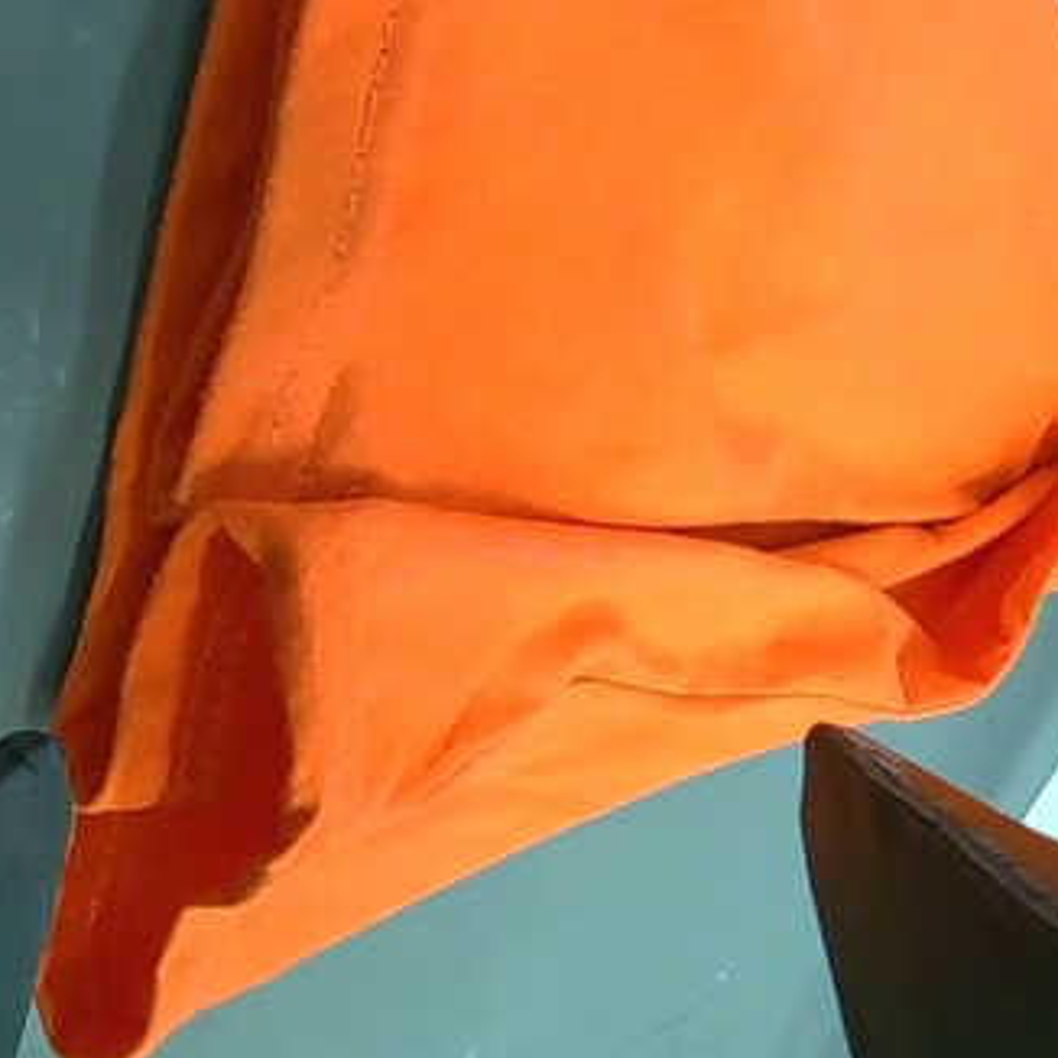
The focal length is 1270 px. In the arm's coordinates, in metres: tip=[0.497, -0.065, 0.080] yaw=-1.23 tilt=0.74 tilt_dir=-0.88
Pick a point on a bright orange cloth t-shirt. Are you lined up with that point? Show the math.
Bright orange cloth t-shirt: at (679, 309)
Where the gripper would land if it went straight down: (321, 672)
Error right in the image ≈ 0.086 m
Error up in the image ≈ 0.019 m
Image right, in the arm's axes = (cos(yaw), sin(yaw)) = (cos(-1.23), sin(-1.23)) = (0.334, -0.942)
Image up, in the arm's axes = (-sin(yaw), cos(yaw)) = (0.942, 0.334)
Move = error right × image right + error up × image up = 0.086 × (0.334, -0.942) + 0.019 × (0.942, 0.334) = (0.047, -0.075) m
Target = tip + move = (0.497, -0.065) + (0.047, -0.075) = (0.544, -0.140) m
Distance to move = √(0.047² + (-0.075)²) = 0.089 m
Lined up (within 0.02 m)? 0.089 ≥ 0.02, so no
